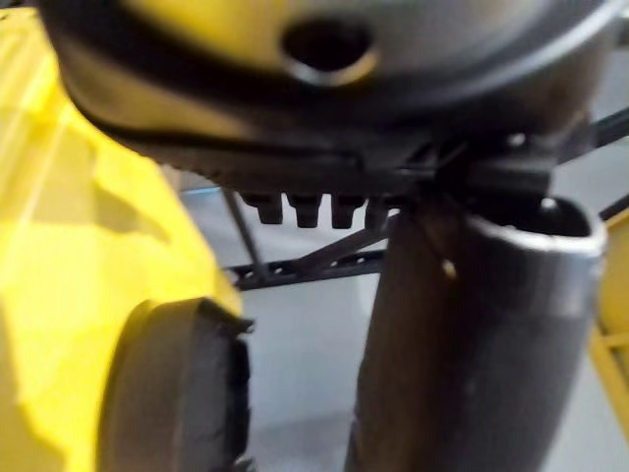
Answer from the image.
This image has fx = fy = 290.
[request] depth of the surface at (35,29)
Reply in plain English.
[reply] The range from the camera to the surface at (35,29) is 14.1 cm.
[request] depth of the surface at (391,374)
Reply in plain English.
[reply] The range from the camera to the surface at (391,374) is 6.2 cm.
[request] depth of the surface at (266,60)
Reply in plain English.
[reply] The range from the camera to the surface at (266,60) is 4.1 cm.
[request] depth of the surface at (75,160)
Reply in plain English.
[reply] The range from the camera to the surface at (75,160) is 14.6 cm.
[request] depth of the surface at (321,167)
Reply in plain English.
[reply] The range from the camera to the surface at (321,167) is 5.6 cm.
